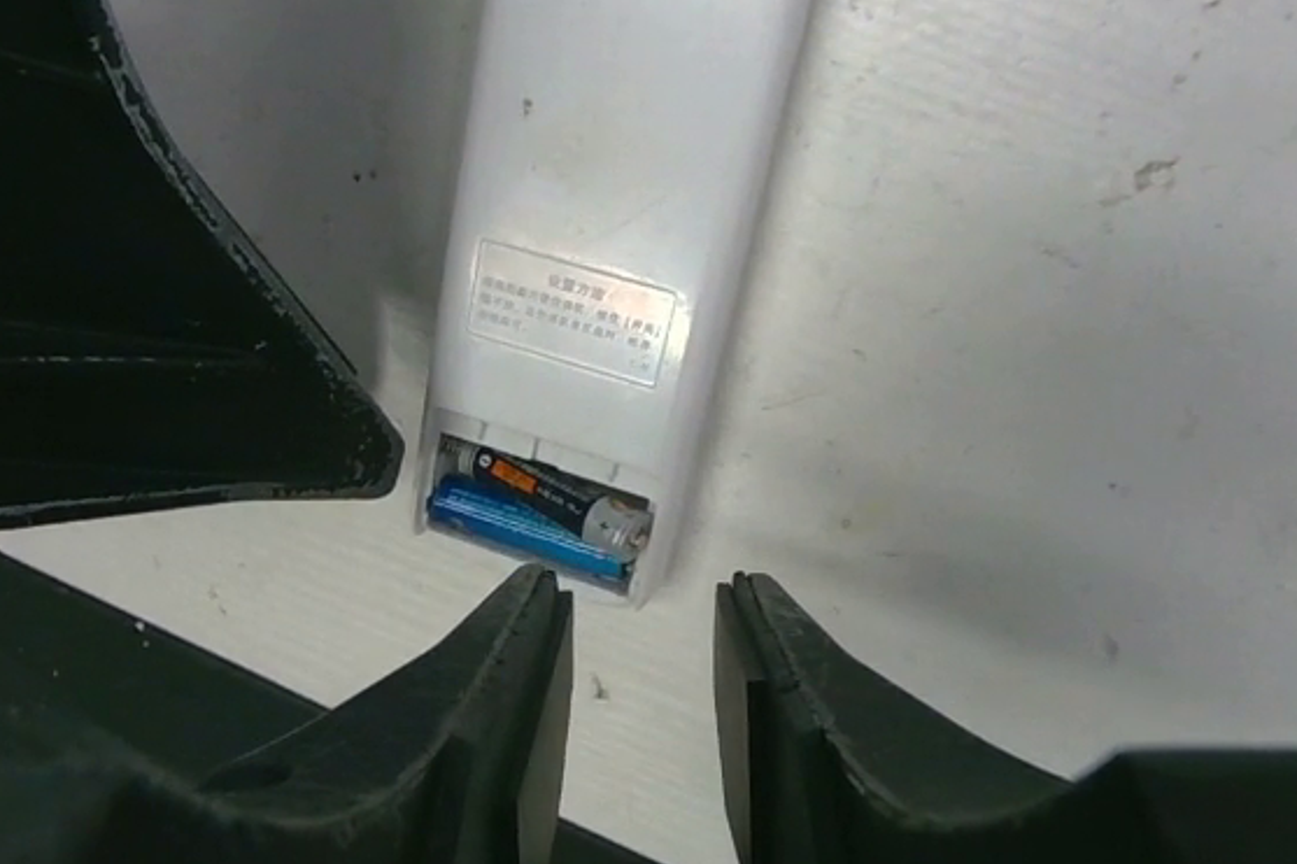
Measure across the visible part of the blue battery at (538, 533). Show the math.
Actual span ≈ 4.3 cm
Edge pixels: (434, 494), (628, 567)
Apparent span = √((628 − 434)² + (567 − 494)²) = 207 px
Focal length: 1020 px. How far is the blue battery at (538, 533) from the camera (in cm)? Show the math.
Distance = focal length × actual span ÷ apparent span = 1020 × 4.3 ÷ 207 = 21.2 cm
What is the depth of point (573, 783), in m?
0.238
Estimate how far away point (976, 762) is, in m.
0.077
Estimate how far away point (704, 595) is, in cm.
21.4
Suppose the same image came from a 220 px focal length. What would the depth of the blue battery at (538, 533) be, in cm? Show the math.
Distance = focal length × actual span ÷ apparent span = 220 × 4.3 ÷ 207 = 4.6 cm
